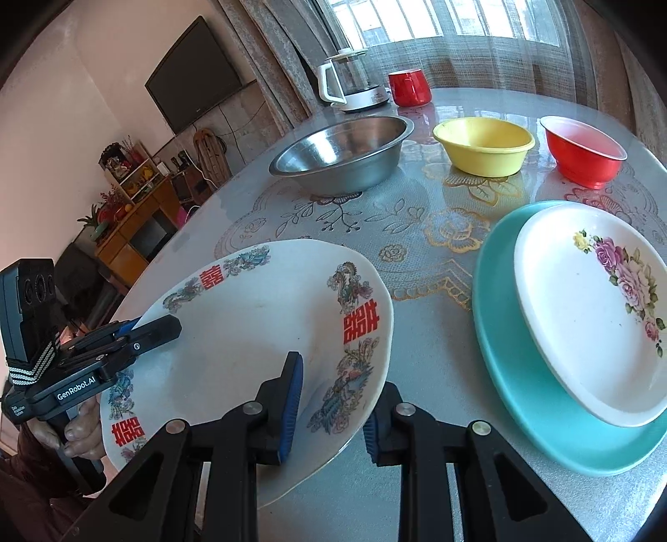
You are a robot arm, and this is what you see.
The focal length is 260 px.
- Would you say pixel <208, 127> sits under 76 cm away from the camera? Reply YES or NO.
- NO
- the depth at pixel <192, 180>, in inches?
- 72.0 in from the camera.
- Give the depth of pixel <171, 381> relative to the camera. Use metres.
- Approximately 0.155 m.
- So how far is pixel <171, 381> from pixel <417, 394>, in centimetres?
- Roughly 16.7 cm in a straight line.
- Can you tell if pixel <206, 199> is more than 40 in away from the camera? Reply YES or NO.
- YES
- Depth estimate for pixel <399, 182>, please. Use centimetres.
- It's 25.1 cm away.
